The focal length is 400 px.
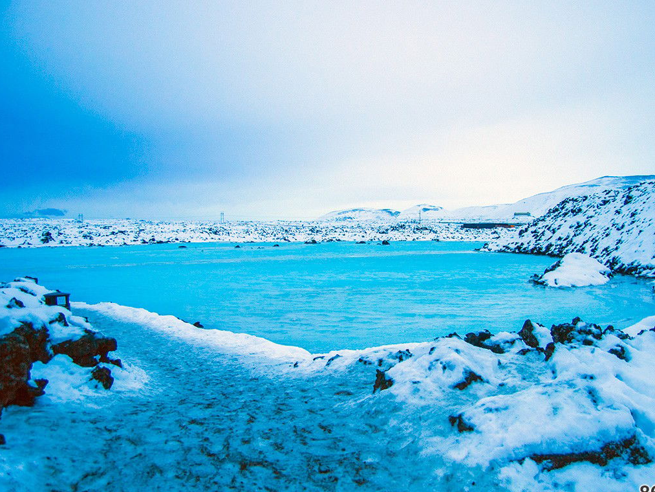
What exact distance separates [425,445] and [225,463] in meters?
2.00

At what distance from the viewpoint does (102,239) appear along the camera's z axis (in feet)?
203

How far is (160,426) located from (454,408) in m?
3.45

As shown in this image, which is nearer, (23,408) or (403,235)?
(23,408)

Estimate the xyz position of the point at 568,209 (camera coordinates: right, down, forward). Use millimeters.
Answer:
(22204, -3336, 35815)

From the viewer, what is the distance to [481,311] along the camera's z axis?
12.0 meters

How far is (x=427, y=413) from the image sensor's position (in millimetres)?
4635

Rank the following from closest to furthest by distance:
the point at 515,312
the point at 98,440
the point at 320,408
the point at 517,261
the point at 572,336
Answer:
the point at 98,440
the point at 320,408
the point at 572,336
the point at 515,312
the point at 517,261

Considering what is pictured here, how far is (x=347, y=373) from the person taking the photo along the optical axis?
6.38 meters

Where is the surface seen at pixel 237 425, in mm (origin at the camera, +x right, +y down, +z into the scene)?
(-1044, 2098, 4653)

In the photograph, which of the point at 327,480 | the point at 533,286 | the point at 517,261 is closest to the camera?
the point at 327,480

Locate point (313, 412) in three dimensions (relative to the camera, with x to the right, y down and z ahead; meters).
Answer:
(-0.18, 2.12, 5.06)

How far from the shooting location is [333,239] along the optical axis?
72.5 m

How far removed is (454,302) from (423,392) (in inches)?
355

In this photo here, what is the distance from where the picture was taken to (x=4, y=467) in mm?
3441

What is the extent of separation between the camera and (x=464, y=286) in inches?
667

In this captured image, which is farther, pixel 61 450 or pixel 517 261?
pixel 517 261

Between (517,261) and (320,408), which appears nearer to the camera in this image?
(320,408)

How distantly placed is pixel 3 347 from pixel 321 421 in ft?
12.1

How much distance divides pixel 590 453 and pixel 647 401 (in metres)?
1.19

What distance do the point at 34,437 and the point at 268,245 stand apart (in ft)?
175

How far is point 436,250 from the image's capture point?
43.7 m

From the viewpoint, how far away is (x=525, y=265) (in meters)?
24.7
